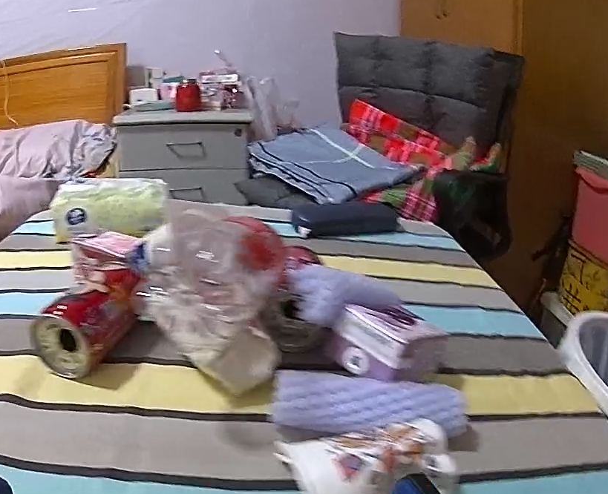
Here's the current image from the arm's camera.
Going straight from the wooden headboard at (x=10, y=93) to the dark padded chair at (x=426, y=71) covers 141.3 centimeters.
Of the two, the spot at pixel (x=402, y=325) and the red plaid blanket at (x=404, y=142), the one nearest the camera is the spot at pixel (x=402, y=325).
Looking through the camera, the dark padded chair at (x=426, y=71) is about 95.3 centimeters away.
